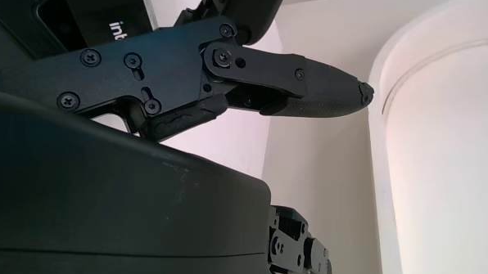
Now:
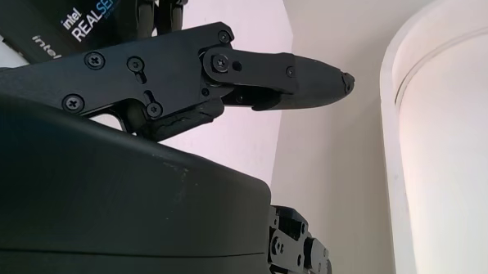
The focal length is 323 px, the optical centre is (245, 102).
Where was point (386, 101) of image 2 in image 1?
[374, 112]
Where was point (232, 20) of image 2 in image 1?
hidden
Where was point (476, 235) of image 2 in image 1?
[462, 247]
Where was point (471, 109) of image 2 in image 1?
[456, 121]
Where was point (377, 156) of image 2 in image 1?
[364, 167]
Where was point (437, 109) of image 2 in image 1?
[423, 120]
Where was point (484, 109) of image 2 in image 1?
[468, 121]
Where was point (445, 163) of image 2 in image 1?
[431, 174]
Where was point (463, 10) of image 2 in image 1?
[448, 24]
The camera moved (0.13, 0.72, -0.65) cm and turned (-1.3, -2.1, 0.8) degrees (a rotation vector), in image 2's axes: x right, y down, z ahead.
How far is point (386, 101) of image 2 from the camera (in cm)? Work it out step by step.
Same point in image 1: (374, 112)
Lens distortion: small
Corrected for the turn = (374, 112) rotated by (1.3, 2.1, -0.8) degrees = (388, 103)
Shift in x = 388 - 386 = 2 px, too small to triangulate
Estimated depth ~ 88.1 cm
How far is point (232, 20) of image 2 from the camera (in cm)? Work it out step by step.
Same point in image 1: hidden, so can't triangulate
Estimated depth ~ 59.0 cm
